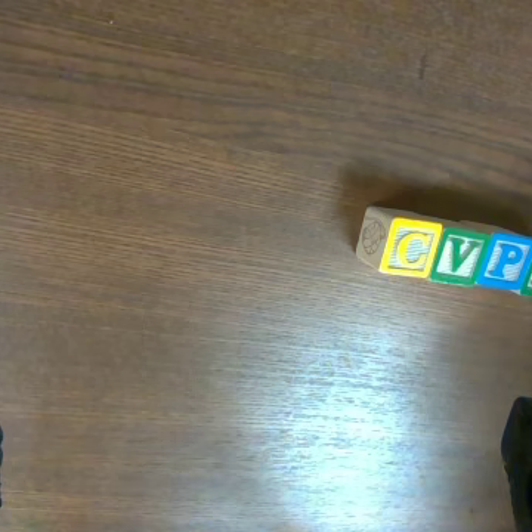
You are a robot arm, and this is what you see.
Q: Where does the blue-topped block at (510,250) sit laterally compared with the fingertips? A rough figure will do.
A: 0.15 metres to the right
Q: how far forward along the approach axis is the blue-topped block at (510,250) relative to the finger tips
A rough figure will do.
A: 0.17 metres
